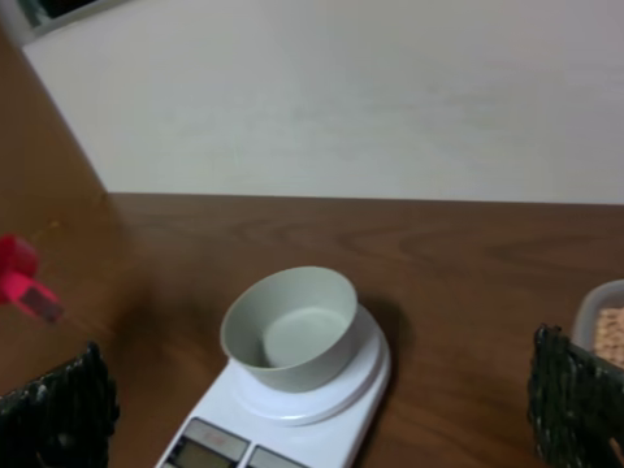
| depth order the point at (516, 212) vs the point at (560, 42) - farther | point at (516, 212) |
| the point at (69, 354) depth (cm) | 55.3 |
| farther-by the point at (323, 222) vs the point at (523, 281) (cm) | 20.7 |
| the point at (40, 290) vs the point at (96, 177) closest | point at (40, 290) |
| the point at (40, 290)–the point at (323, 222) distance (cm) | 38.5 |
